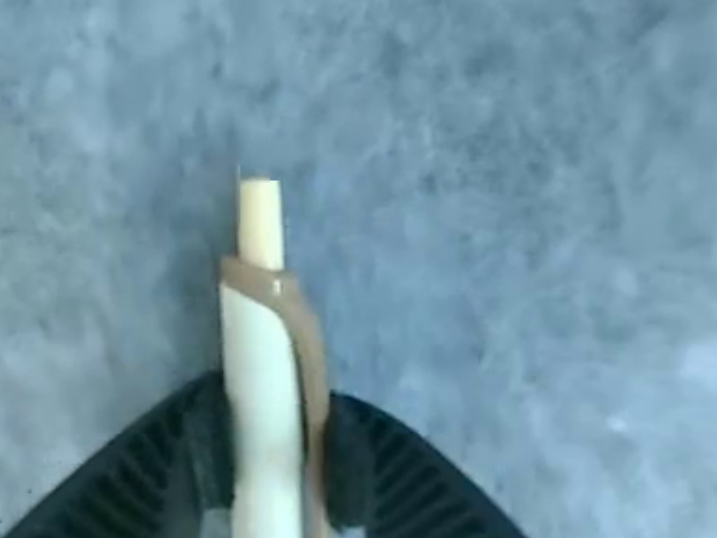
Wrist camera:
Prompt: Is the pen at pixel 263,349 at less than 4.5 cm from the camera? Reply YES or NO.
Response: NO.

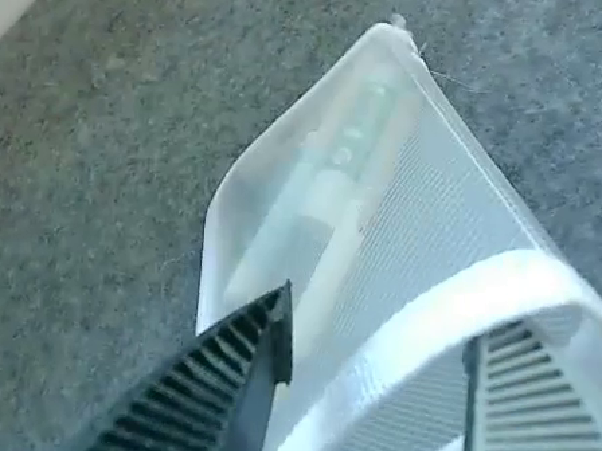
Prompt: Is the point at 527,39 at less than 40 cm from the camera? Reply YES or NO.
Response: YES.

